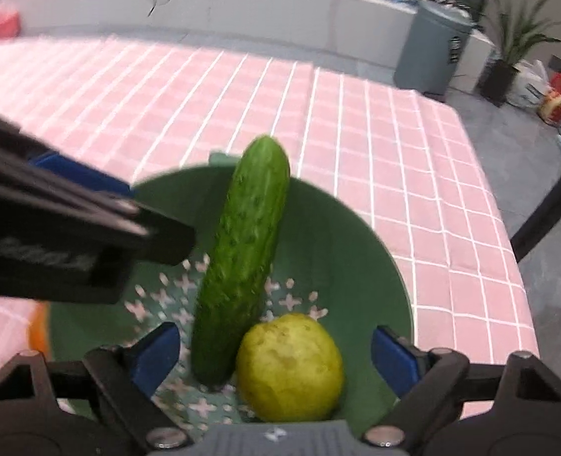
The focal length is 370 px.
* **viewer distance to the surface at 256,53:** 150 cm
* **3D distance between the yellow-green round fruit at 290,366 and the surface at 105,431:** 14 cm
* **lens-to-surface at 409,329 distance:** 18 cm
